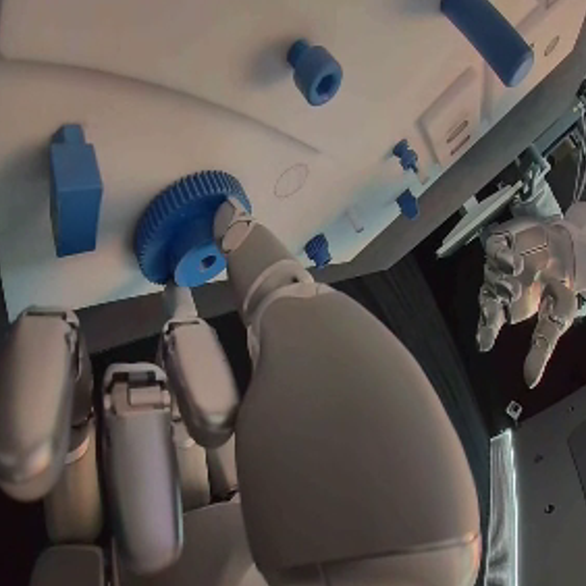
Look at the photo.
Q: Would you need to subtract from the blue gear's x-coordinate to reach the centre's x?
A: No.
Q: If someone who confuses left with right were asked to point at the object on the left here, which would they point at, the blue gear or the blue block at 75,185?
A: The blue gear.
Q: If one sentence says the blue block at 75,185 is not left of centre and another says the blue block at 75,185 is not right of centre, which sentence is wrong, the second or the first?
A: The first.
